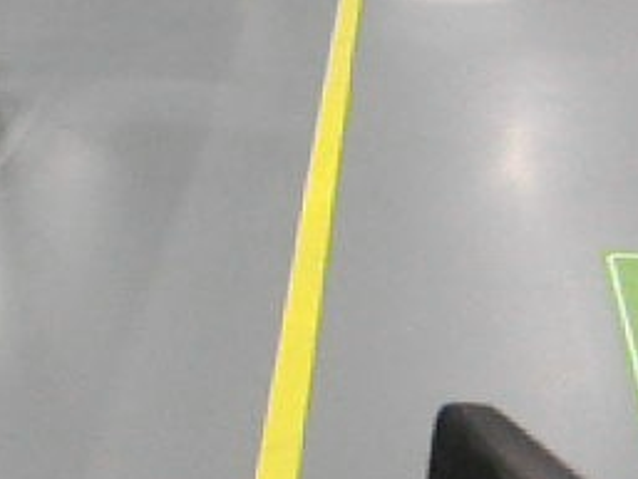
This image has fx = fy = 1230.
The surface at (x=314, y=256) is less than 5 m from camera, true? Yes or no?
Yes.
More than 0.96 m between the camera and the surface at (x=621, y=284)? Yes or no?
Yes.
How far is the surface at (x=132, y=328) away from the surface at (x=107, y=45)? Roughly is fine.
1.3 m.
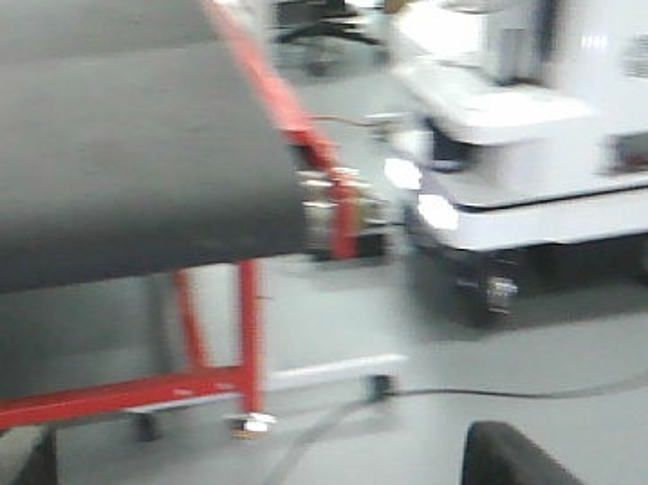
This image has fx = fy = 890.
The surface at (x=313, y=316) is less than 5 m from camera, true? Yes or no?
Yes.
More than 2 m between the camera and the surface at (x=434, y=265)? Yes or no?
Yes.
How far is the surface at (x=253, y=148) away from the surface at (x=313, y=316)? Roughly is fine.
1.3 m.
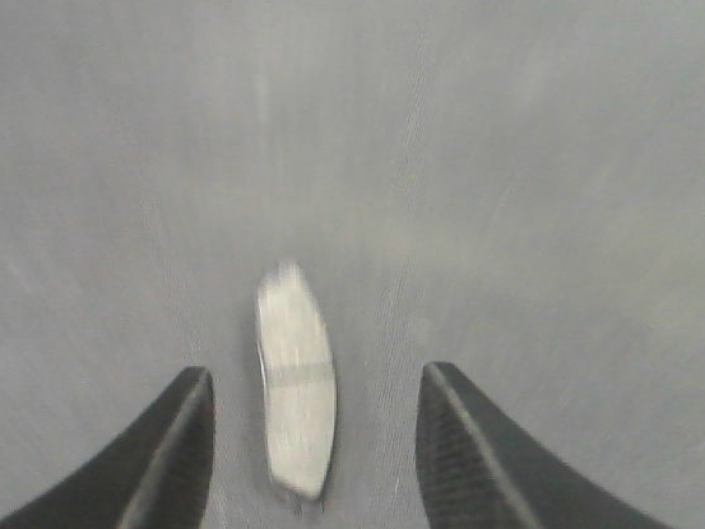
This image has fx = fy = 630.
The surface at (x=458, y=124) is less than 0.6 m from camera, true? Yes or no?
Yes.
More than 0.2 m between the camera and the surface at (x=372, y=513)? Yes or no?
Yes.
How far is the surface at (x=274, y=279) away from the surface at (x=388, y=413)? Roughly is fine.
0.1 m.
